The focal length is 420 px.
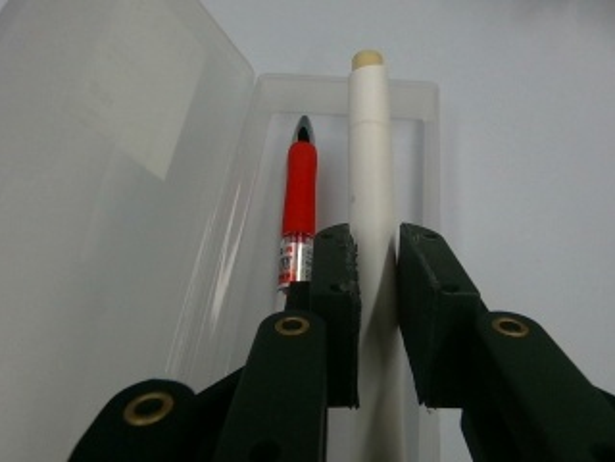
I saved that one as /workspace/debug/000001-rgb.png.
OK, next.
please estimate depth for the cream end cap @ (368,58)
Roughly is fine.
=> 113 mm, roughly.
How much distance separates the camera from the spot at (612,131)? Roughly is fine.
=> About 162 mm.
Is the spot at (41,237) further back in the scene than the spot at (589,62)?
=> Nope.
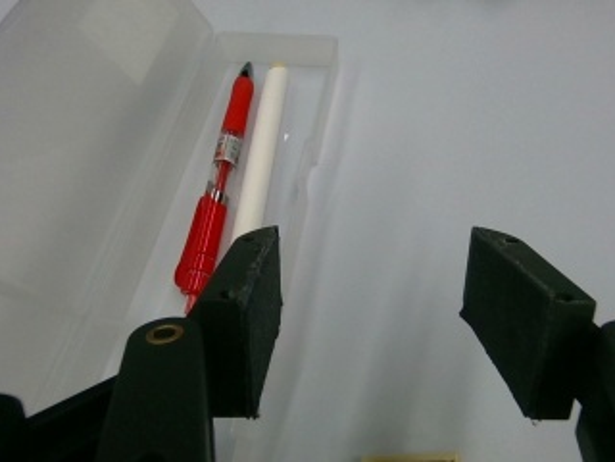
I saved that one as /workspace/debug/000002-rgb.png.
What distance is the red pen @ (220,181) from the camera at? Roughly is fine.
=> Roughly 200 mm.
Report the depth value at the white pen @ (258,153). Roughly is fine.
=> Looks like 205 mm.
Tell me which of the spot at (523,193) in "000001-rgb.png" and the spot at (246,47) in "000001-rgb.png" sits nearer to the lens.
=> The spot at (523,193) in "000001-rgb.png" is nearer the lens.
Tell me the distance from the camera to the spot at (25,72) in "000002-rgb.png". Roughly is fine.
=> 164 mm from the camera.
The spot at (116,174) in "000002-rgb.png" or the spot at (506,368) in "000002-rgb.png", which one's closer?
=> Looks like the spot at (506,368) in "000002-rgb.png".
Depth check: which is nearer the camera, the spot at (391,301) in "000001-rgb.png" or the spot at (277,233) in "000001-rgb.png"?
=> The spot at (391,301) in "000001-rgb.png" is closer.
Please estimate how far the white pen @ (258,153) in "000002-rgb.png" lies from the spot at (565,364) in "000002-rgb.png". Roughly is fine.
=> 164 mm or so.
